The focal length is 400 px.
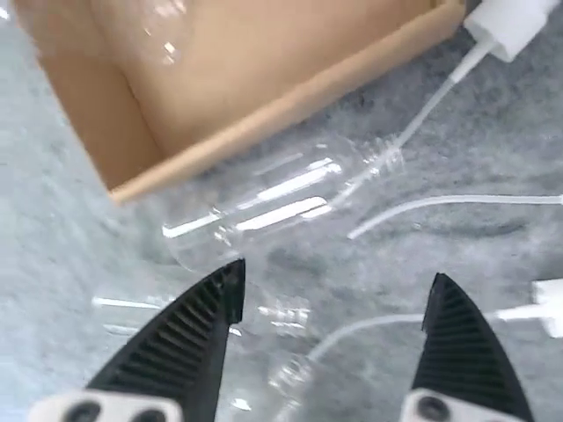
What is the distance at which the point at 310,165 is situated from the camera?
20.3cm

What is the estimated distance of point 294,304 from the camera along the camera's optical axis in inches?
8.71

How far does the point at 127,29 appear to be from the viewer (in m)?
0.219

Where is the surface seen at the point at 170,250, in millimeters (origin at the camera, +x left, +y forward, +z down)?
(73, 241, 23)

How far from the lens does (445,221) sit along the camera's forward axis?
0.611ft

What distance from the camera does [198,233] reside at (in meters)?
0.232

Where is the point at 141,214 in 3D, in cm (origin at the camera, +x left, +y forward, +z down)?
(9.1, 24.3, 0.1)

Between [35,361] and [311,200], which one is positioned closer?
[311,200]

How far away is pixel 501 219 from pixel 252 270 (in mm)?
129

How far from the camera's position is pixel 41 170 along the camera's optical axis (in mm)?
262

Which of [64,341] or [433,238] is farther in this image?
[64,341]

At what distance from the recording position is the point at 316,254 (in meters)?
0.212

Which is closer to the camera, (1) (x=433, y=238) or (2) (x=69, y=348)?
(1) (x=433, y=238)

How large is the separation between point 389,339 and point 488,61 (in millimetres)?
141

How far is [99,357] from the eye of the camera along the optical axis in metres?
0.278

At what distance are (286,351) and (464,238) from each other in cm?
11.5

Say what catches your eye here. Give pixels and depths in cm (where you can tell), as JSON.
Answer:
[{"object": "slick round bottle", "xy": [264, 207], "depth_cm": 21.6}, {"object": "cardboard box", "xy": [290, 97]}]

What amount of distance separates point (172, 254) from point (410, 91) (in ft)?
0.528
